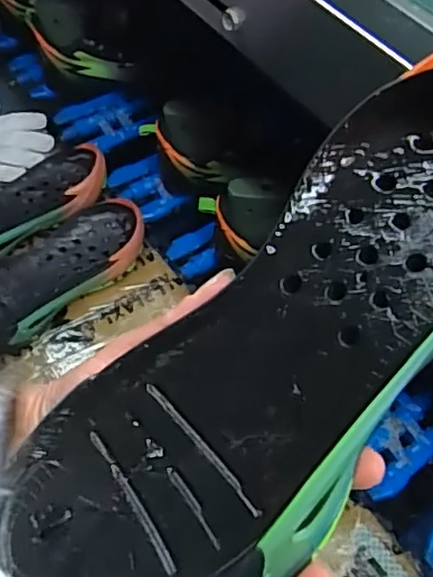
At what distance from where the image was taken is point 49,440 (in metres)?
0.27

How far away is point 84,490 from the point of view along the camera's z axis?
0.26 meters

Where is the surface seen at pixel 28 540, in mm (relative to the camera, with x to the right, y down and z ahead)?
(-73, 98, 254)

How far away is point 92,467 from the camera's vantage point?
0.26 metres

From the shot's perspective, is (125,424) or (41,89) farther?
(41,89)

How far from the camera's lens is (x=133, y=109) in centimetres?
88.5

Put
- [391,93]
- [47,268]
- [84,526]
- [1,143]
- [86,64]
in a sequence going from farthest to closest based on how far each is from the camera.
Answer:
[86,64]
[1,143]
[47,268]
[84,526]
[391,93]

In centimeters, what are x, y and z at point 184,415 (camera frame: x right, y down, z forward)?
(-1.3, 5.0, 25.4)

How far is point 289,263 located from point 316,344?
3.4 centimetres

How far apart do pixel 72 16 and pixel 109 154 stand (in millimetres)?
188

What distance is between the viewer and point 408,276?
0.734 feet

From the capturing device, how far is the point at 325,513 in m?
0.22

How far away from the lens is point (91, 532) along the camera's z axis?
25.0 centimetres

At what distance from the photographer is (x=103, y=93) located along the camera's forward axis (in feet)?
2.89

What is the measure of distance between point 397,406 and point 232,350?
47.6 cm

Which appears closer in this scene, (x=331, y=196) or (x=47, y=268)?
(x=331, y=196)

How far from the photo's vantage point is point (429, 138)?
0.23 metres

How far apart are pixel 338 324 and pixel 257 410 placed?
0.04 m

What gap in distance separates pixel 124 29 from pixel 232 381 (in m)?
0.70

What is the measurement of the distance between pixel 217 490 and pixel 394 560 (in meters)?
0.39

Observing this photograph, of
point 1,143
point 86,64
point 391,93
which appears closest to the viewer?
point 391,93

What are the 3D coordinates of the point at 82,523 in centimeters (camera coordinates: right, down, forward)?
(-5.2, 9.1, 25.2)
